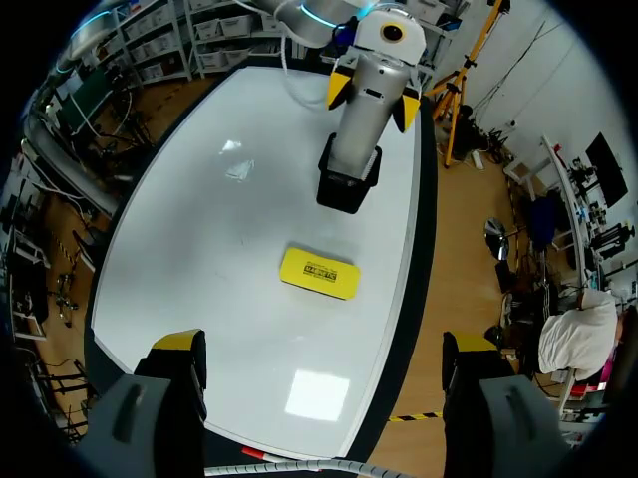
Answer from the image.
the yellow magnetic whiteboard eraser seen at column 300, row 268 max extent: 4 inches.
